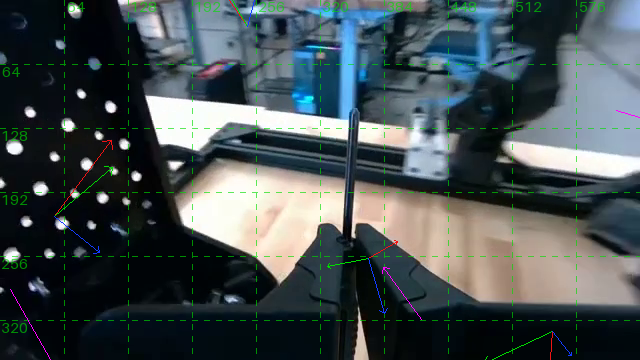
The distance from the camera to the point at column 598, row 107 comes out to 8.4 ft.
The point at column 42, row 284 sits 0.6 ft from the camera.
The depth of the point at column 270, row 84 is 9.9 ft.
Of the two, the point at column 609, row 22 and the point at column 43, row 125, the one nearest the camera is the point at column 43, row 125.
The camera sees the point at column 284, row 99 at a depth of 9.0 ft.
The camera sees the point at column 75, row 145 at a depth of 0.6 ft.
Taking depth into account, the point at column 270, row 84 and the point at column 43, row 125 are 9.9 ft apart.
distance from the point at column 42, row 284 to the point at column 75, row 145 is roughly 0.3 ft
